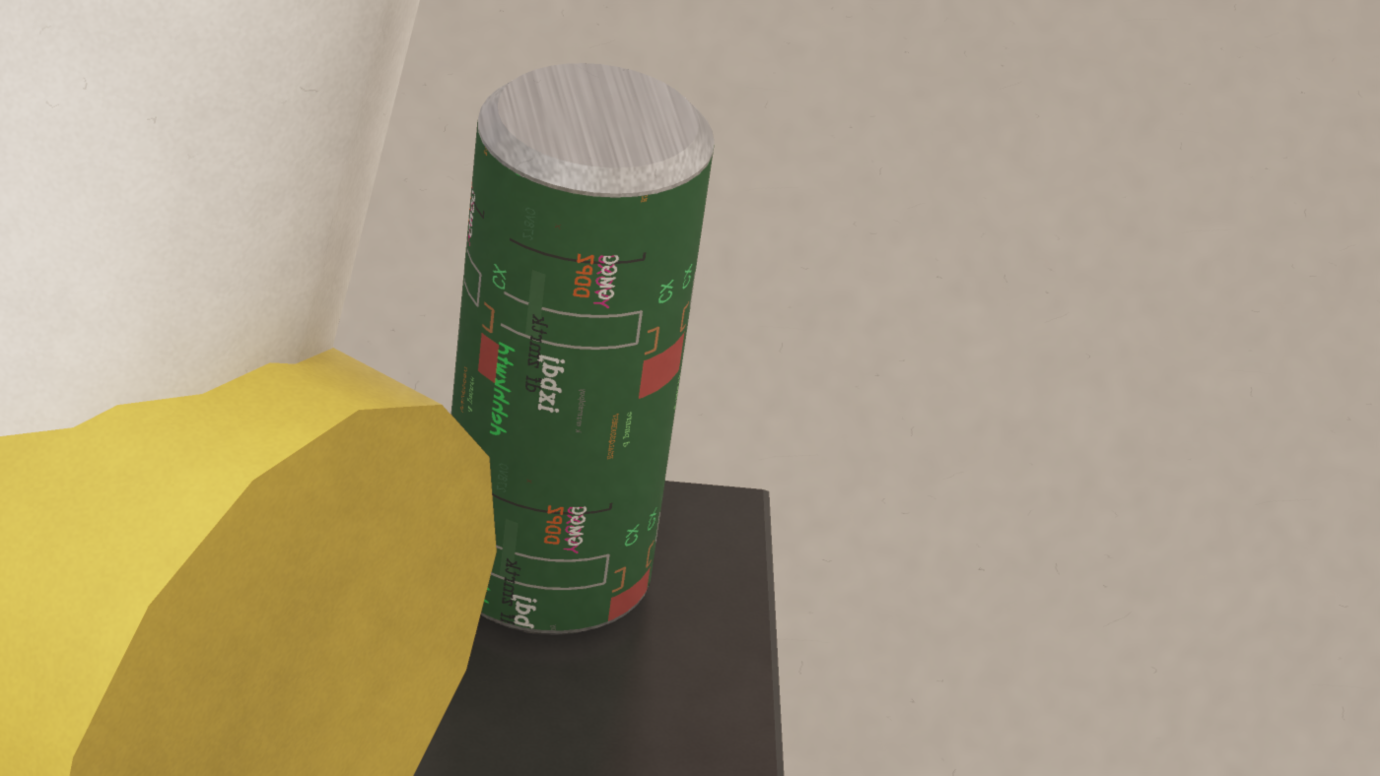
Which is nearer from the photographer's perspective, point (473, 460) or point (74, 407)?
point (74, 407)

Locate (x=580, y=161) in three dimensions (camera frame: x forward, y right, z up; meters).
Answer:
(0.624, -0.024, 0.049)

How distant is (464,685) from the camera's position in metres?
0.682

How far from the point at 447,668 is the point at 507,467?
0.669 ft

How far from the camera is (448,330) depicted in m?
2.156

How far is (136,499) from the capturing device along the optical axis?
0.393 metres

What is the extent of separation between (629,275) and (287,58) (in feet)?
0.826

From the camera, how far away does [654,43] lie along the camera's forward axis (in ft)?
8.364

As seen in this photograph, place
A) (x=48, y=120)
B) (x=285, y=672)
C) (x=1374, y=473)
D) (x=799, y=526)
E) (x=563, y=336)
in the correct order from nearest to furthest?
(x=48, y=120) < (x=285, y=672) < (x=563, y=336) < (x=799, y=526) < (x=1374, y=473)

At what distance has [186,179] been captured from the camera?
1.281 ft

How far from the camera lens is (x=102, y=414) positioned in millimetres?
401

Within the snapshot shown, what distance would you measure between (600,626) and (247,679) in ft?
0.969

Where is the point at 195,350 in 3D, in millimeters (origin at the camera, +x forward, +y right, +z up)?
(403, -69, 5)

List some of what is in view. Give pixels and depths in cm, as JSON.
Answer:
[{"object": "can", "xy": [578, 331], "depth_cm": 64.3}]

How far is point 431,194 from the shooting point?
7.564 feet

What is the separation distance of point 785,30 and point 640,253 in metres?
1.989

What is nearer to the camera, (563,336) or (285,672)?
(285,672)

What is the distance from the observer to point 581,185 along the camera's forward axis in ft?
2.040
